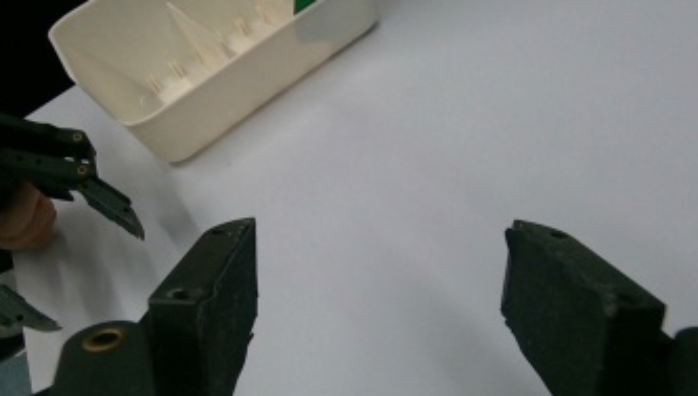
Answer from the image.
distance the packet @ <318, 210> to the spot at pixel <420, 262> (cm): no packet in this image
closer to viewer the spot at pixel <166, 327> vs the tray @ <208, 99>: spot at pixel <166, 327>
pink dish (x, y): no pink dish in this image
